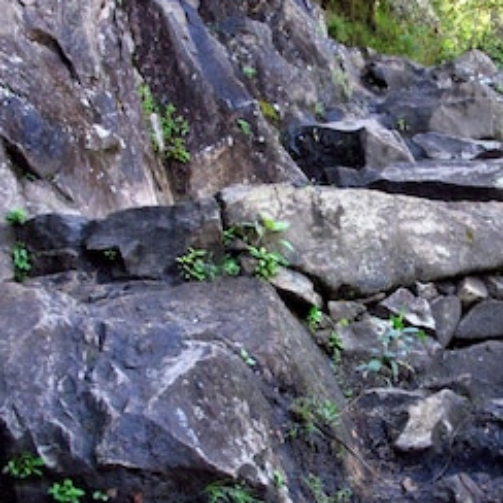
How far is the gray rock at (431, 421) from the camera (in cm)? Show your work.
Edge pixels: (395, 449), (465, 397)
Actual size: about 34.8 cm
Apparent size = sqrt((465 - 395)^2 + (449 - 397)^2) = 87 px
Focal length: about 1030 px
Depth = focal length * actual size / apparent size = 1030 * 34.8 / 87 = 412.0 cm
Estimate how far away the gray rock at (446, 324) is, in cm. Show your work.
Edge pixels: (445, 293), (445, 347)
Actual size: about 24.9 cm
Apparent size = 347 - 293 = 54 px
Depth = focal length * actual size / apparent size = 1030 * 24.9 / 54 = 474.9 cm
